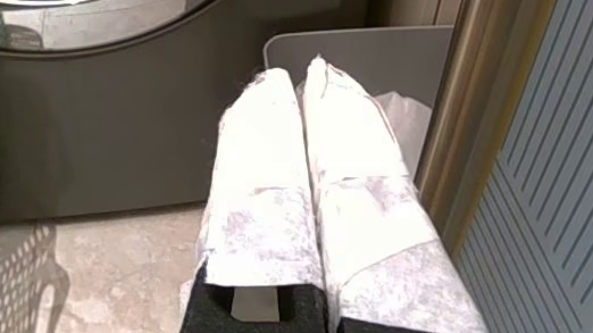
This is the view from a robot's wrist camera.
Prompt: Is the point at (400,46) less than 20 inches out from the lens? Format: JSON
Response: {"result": false}

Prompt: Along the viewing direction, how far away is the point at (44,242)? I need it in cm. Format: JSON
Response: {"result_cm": 93.3}

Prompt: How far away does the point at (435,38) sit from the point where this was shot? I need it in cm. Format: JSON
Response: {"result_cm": 80.4}

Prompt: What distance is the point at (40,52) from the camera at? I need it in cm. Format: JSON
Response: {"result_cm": 74.0}

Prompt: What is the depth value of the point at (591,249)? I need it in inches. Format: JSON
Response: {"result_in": 15.8}

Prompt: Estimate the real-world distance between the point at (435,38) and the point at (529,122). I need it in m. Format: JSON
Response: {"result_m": 0.416}

